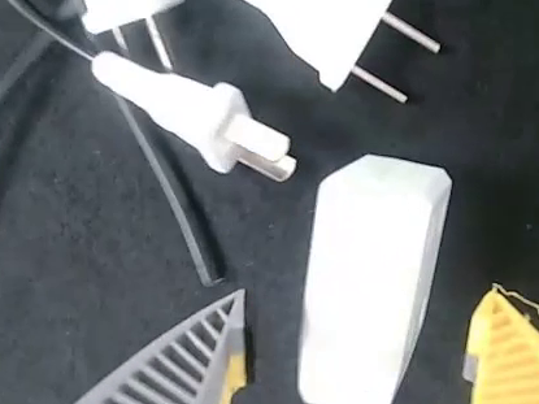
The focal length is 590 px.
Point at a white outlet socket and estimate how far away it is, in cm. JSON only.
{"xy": [373, 285], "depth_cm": 11.0}
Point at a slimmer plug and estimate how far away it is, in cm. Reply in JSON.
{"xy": [192, 114], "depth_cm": 13.2}
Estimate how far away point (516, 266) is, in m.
0.131
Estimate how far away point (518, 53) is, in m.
0.127
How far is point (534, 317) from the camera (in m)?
0.132
